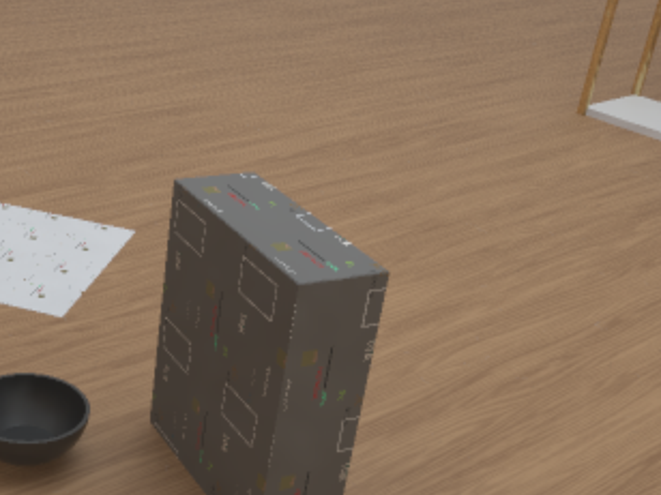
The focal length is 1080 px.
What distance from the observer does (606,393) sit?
980 mm

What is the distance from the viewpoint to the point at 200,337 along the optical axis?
729 mm

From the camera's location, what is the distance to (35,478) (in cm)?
73.0

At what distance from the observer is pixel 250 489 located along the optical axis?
27.29 inches

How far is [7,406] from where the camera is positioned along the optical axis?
777mm

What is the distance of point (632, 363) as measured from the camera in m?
1.040

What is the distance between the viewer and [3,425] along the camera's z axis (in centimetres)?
77.0

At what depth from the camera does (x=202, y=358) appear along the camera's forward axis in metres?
0.730

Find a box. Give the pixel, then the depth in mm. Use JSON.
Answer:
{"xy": [262, 356], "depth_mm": 661}
